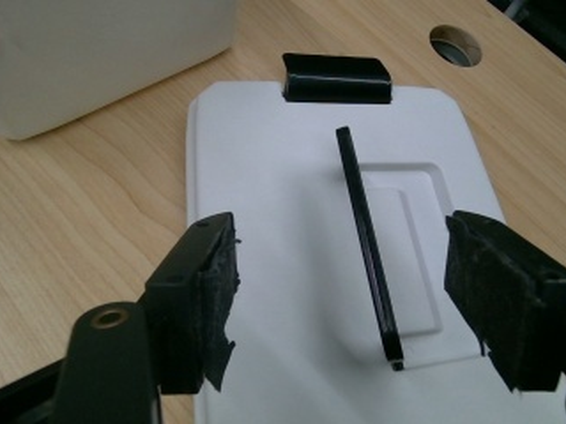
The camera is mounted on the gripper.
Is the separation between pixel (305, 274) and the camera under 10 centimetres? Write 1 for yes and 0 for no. 0
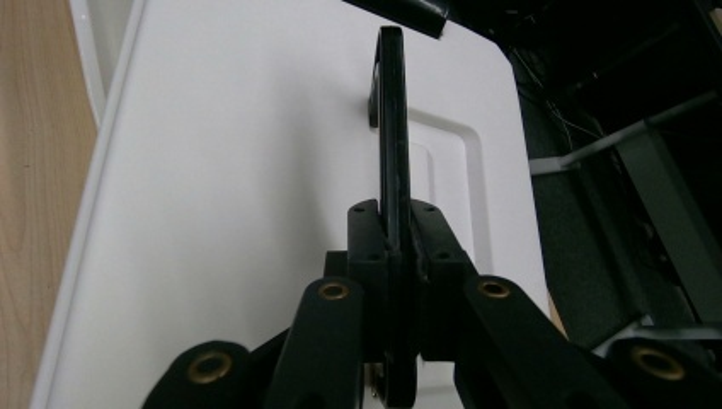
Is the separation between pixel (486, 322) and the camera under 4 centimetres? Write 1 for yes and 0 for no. 0
